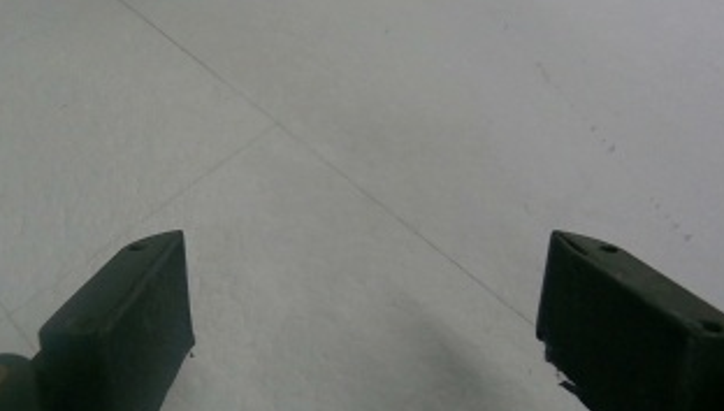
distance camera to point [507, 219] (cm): 15.5
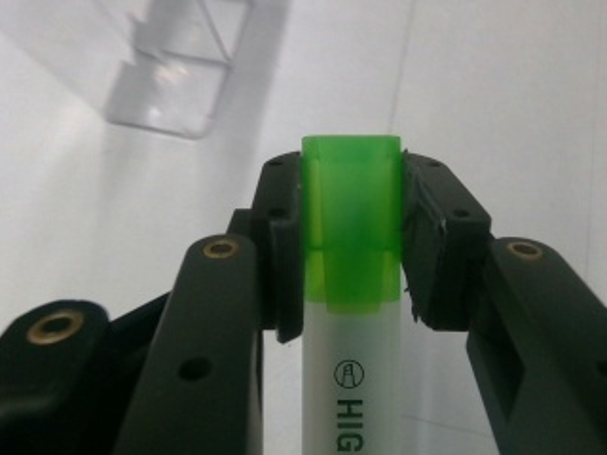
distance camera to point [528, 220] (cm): 17.4
